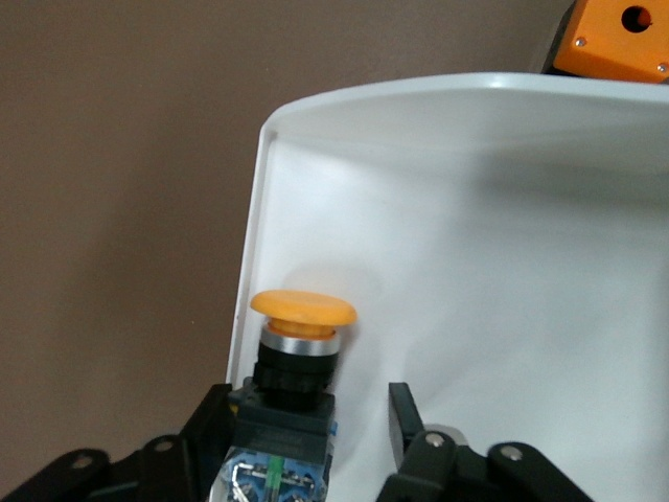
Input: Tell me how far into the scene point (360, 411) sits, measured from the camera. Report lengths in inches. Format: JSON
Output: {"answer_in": 6.9}
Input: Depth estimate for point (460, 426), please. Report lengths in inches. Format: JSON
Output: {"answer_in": 6.7}
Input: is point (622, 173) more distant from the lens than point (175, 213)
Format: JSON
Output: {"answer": false}
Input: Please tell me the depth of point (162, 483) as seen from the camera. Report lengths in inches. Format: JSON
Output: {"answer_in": 3.6}
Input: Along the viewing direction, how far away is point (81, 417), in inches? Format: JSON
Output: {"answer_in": 15.6}
